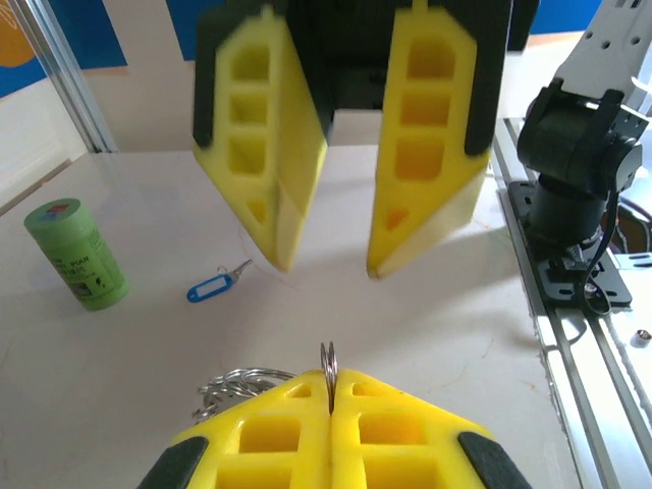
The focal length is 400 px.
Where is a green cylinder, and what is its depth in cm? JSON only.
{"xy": [64, 229], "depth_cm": 35.3}
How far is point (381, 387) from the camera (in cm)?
8.1
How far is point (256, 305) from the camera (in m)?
0.391
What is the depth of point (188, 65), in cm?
68.9
